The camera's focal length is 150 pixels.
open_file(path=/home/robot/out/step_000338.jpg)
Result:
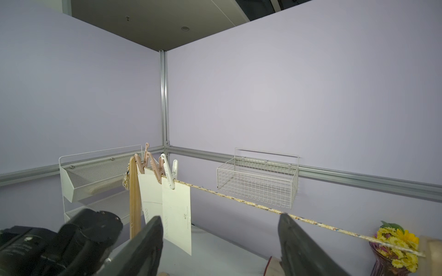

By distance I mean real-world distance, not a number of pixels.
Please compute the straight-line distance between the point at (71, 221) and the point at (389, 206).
76.5 centimetres

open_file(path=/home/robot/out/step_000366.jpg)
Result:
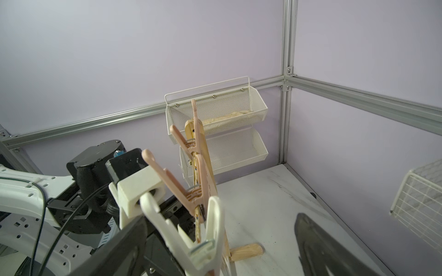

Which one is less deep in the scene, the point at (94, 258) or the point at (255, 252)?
the point at (94, 258)

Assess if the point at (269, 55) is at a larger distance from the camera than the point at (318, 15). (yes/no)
yes

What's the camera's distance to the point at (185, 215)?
21.2 centimetres

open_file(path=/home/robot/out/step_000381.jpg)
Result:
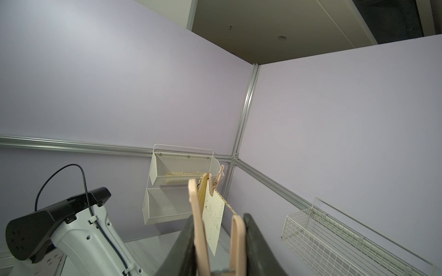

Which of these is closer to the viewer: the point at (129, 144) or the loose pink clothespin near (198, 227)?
the loose pink clothespin near (198, 227)

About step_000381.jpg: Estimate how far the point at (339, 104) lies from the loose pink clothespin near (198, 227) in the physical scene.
66.0 centimetres

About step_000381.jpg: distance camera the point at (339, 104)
54.7 centimetres

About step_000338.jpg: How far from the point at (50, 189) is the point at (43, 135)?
18.3 centimetres

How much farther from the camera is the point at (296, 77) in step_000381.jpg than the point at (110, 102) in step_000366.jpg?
16.0 centimetres

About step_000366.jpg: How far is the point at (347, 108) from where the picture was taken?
42.4 centimetres

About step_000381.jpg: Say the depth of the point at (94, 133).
59.3 centimetres

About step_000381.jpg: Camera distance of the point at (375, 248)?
42.6 centimetres

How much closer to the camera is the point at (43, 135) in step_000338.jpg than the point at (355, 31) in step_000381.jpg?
151.5 centimetres

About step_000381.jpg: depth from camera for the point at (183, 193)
82.0 centimetres

